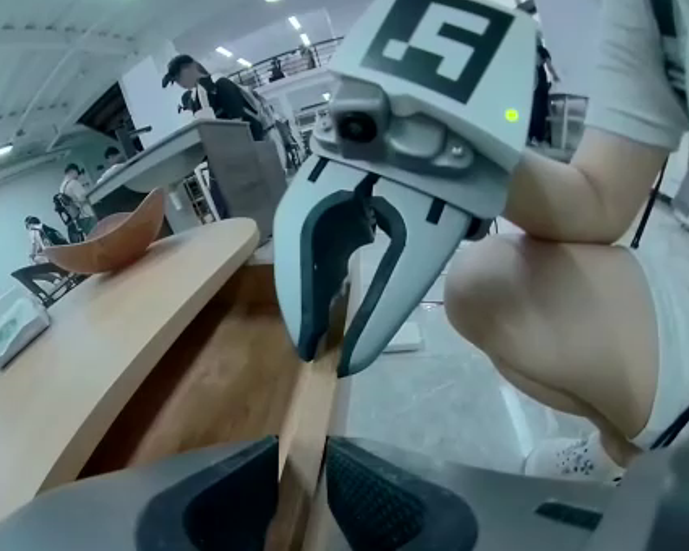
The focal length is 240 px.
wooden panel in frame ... true
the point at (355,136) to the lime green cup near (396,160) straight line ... can't see any lime green cup
